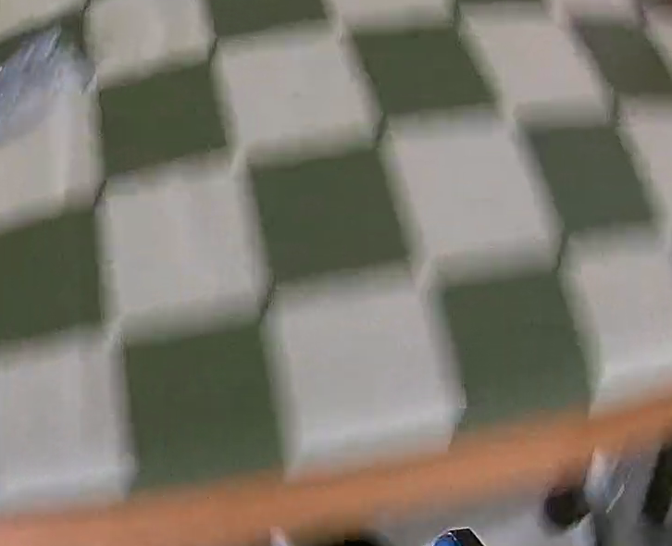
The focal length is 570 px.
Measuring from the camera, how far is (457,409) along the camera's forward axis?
0.798 feet

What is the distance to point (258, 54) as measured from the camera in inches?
12.07

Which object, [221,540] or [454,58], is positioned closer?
[221,540]

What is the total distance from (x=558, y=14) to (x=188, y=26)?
0.234 m

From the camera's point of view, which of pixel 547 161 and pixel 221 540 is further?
pixel 547 161

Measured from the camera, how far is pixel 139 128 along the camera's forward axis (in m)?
0.290

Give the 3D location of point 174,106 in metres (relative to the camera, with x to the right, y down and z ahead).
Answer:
(-0.083, -0.093, 0.294)

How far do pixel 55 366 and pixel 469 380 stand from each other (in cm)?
19.3

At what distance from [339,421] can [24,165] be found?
22.0 cm

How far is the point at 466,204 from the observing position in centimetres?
27.6

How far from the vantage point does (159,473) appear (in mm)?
231

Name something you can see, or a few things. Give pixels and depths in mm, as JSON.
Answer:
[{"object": "green-and-cream checkered table", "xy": [196, 296], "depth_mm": 257}, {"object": "grey crumpled wrapper", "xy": [3, 98], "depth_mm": 301}]

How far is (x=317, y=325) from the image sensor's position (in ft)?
0.833

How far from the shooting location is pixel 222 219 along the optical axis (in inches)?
10.65

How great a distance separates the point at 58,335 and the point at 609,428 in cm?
27.8

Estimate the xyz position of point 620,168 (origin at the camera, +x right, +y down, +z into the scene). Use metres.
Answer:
(0.161, -0.063, 0.288)

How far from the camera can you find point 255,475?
0.768ft
